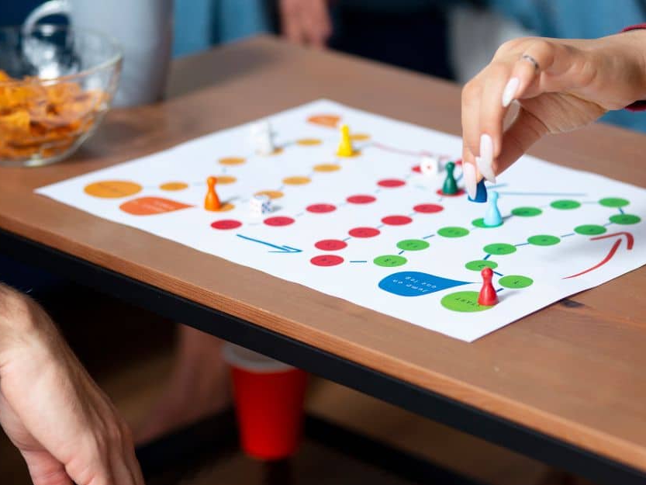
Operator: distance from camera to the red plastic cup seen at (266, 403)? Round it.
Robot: I'd estimate 5 feet.
